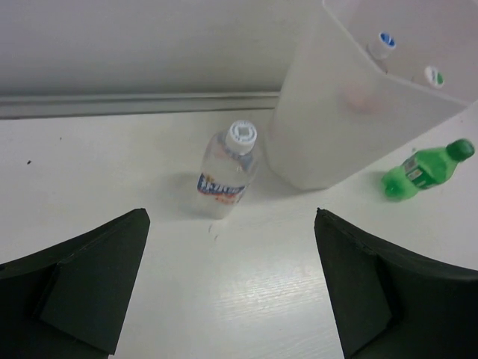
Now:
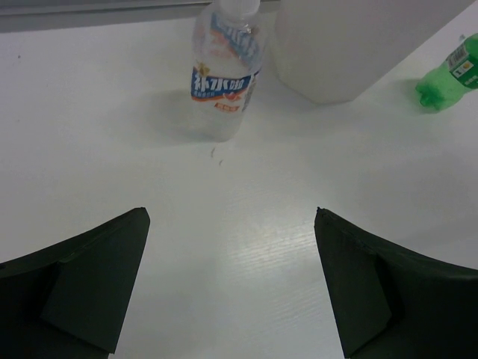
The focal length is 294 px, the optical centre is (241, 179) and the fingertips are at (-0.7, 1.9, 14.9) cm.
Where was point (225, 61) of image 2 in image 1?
[227, 176]
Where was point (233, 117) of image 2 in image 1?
[229, 205]
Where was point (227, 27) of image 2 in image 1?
[230, 151]
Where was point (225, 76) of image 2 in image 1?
[226, 184]
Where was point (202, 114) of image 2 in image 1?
[205, 198]
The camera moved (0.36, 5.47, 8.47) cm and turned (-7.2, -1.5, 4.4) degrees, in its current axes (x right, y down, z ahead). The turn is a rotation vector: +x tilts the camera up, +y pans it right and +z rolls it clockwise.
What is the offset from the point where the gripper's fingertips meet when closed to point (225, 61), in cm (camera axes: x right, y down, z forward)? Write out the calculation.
Match in image 1: (227, 176)
Lens distortion: small
With the camera's turn undone = (227, 176) rotated by (7.2, 1.5, -4.4) degrees = (233, 140)
Shift in y = 140 - 61 = 79 px
Pixels from centre = 140 - 179 = -39 px
Depth = (focal length · move down - pixels from centre · move ahead) / shift = (294 · 5.47 - (-39) · 8.47) / 79 = (1608.18 - (-330.33)) / 79 = 1938.51 / 79 = 24.5 cm
Right of the camera = (x - centre x) · depth / focal length = (225 - 241) · 24.5 / 294 = -1.3 cm
Down from the camera = (y - centre y) · depth / focal length = (61 - 179) · 24.5 / 294 = -9.8 cm
Offset = (right, down, depth) - fingertips = (-1.3, -9.8, 24.5) - (-0.7, 1.9, 14.9) = (-0.6, -11.7, 9.6) cm
Between the fingers? no
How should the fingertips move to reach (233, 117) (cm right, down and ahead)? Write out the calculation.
Match in image 1: (229, 205)
Lens distortion: small
With the camera's turn undone = (229, 205) rotated by (7.2, 1.5, -4.4) degrees = (237, 169)
Shift in y = 169 - 117 = 52 px
Pixels from centre = 169 - 179 = -10 px
Depth = (focal length · move down - pixels from centre · move ahead) / shift = (294 · 5.47 - (-10) · 8.47) / 52 = (1608.18 - (-84.7)) / 52 = 1692.88 / 52 = 32.6 cm
Right of the camera = (x - centre x) · depth / focal length = (233 - 241) · 32.6 / 294 = -0.9 cm
Down from the camera = (y - centre y) · depth / focal length = (117 - 179) · 32.6 / 294 = -6.9 cm
Offset = (right, down, depth) - fingertips = (-0.9, -6.9, 32.6) - (-0.7, 1.9, 14.9) = (-0.2, -8.8, 17.7) cm
Between the fingers? no
